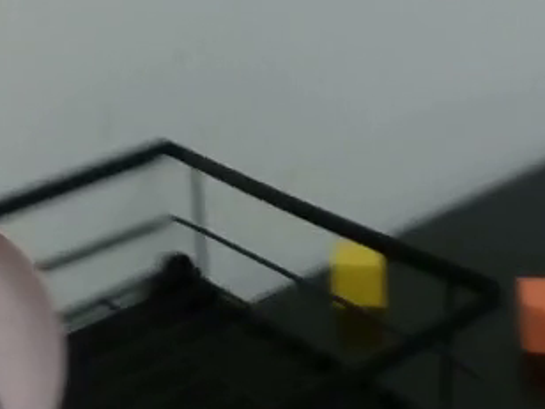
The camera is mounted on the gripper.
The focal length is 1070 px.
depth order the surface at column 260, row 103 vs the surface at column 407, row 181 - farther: surface at column 407, row 181
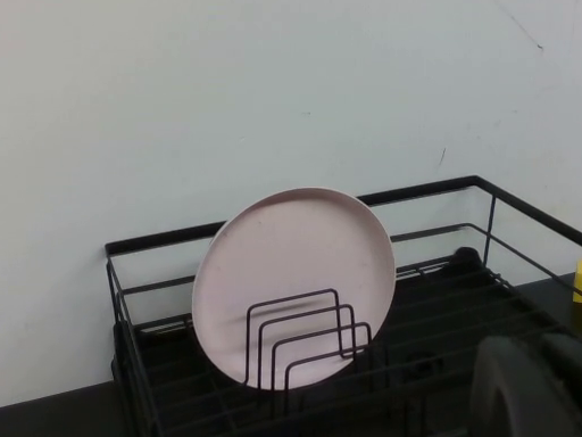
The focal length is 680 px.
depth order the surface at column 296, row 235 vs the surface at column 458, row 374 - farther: surface at column 296, row 235
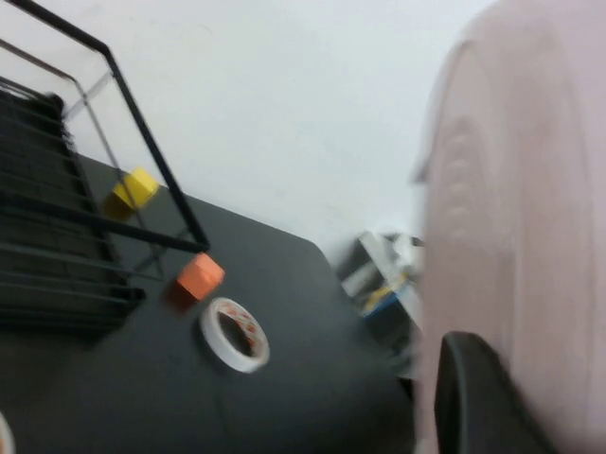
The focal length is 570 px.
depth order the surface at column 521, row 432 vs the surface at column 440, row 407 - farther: surface at column 440, row 407
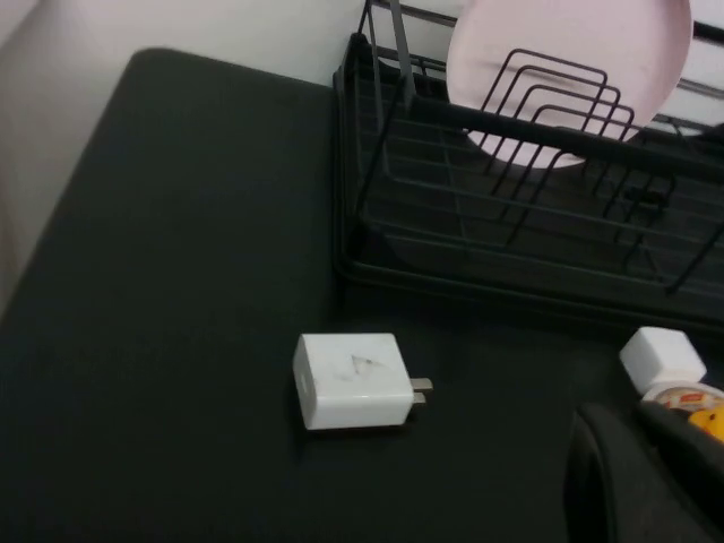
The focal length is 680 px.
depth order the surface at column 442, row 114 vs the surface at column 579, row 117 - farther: surface at column 579, row 117
